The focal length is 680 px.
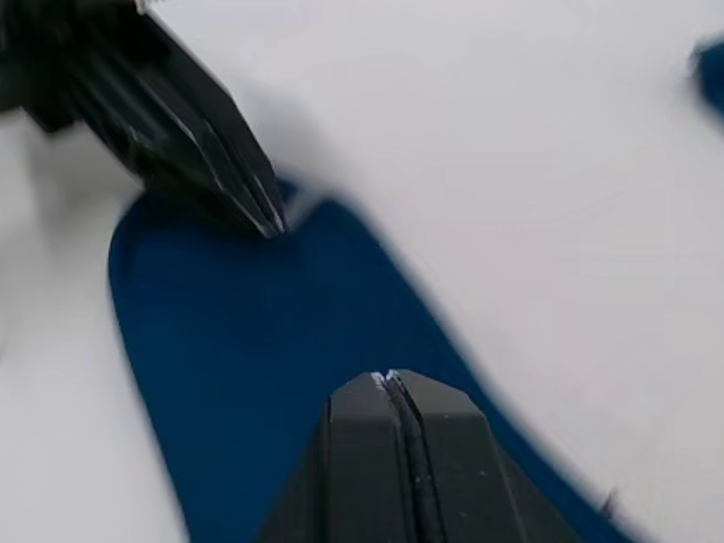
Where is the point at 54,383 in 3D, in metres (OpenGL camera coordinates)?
(-0.077, -0.028, -0.162)

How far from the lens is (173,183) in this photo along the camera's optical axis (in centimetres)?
17.5

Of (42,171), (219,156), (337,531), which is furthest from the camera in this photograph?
(42,171)

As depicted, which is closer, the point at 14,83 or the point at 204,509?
the point at 204,509

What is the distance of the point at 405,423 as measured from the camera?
0.07m

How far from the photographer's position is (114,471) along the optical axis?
5.72 inches

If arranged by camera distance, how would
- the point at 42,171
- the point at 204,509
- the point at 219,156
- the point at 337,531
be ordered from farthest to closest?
the point at 42,171, the point at 219,156, the point at 204,509, the point at 337,531

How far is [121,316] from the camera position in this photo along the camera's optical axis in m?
0.17

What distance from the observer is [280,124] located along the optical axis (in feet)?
0.79

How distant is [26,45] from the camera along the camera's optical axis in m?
0.17

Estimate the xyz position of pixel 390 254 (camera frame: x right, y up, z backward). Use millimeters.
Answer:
(8, 4, -191)

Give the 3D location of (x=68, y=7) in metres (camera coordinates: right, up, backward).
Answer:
(-0.073, 0.065, -0.167)

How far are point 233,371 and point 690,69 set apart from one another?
0.730ft

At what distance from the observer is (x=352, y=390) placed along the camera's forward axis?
0.09 meters

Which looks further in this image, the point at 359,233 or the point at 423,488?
the point at 359,233

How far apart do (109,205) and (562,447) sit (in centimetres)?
15.1

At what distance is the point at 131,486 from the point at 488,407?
8.2 cm

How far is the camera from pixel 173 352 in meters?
0.16

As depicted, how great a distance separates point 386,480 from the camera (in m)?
0.07

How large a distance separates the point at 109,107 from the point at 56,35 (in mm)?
23

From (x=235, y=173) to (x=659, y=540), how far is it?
0.13m

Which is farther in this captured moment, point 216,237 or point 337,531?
point 216,237

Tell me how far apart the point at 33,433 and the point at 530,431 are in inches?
4.55
